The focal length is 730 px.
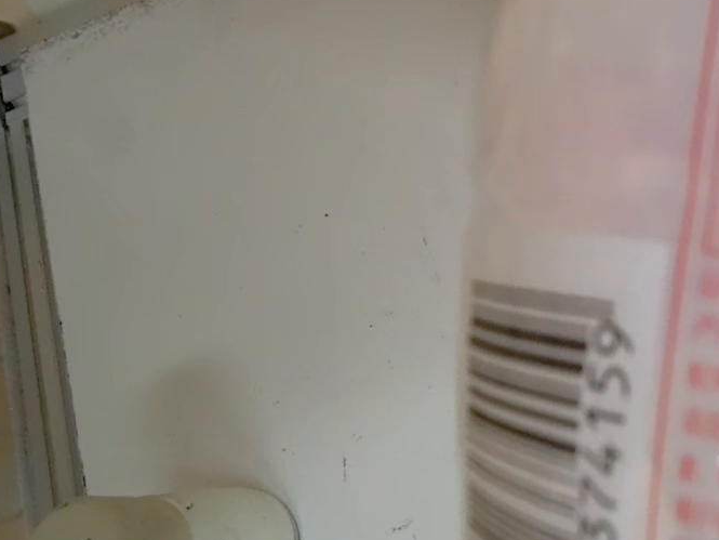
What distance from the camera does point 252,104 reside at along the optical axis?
0.52 meters

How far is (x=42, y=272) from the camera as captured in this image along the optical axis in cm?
55.7

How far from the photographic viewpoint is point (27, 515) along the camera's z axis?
0.52 meters

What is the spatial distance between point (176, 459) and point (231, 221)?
0.13 metres

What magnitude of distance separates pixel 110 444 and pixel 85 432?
0.058ft

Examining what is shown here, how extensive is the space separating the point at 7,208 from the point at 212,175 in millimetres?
170

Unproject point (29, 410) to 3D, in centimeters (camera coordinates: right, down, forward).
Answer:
(-18.6, 8.4, 54.1)

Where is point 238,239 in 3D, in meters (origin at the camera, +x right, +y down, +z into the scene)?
(-0.064, -0.016, 0.492)

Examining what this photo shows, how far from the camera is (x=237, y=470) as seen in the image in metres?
0.44

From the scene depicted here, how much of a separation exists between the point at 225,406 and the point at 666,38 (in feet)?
1.41

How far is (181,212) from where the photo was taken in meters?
0.52

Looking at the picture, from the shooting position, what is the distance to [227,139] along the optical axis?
0.52 m

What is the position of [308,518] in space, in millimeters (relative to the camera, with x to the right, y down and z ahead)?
(-23, 125, 416)

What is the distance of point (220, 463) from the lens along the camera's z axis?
0.45m

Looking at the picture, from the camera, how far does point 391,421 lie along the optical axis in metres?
0.41

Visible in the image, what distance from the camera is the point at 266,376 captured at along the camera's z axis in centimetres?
45.4
